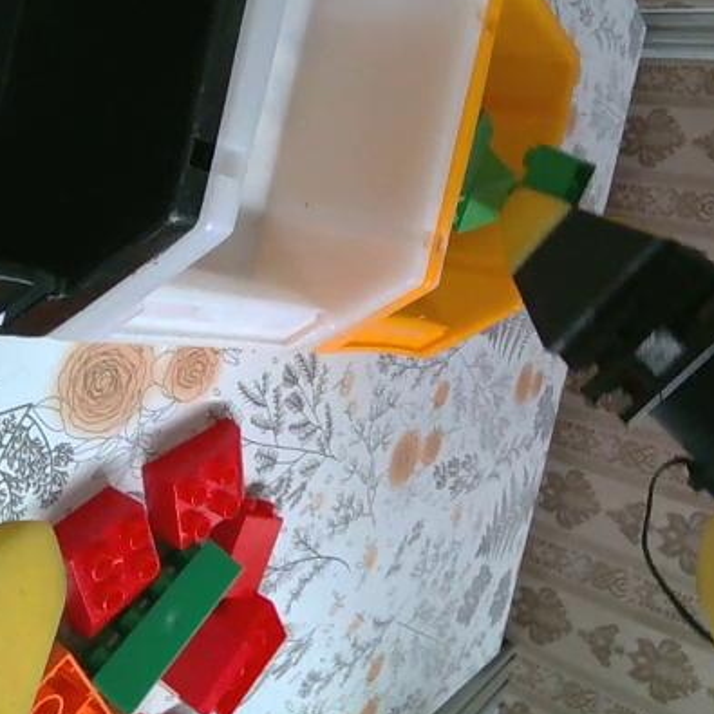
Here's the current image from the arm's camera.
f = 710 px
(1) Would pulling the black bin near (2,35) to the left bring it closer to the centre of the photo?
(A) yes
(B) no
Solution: (B)
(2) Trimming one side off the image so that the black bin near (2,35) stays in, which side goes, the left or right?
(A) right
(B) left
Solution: (A)
